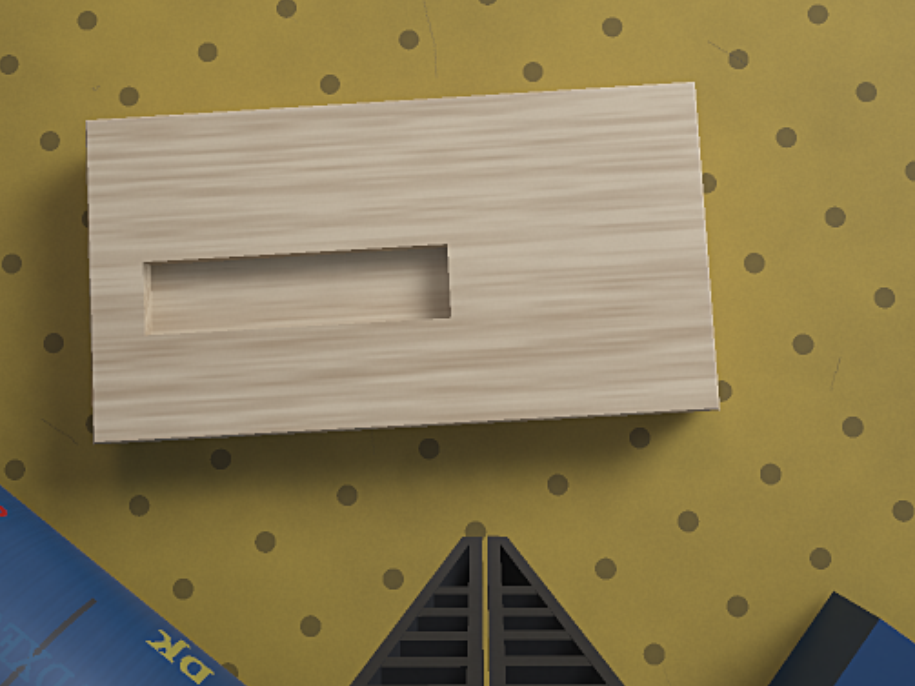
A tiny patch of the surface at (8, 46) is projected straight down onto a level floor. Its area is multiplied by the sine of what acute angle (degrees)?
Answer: 90
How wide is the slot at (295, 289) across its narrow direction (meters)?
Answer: 0.017
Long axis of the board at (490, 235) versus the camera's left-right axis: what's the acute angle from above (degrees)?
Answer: 3
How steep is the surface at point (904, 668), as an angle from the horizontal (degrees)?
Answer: 0
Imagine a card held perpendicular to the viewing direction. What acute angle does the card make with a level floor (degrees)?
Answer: 3
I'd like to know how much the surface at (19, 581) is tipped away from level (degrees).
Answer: 60
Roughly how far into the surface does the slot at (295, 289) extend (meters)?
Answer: 0.005
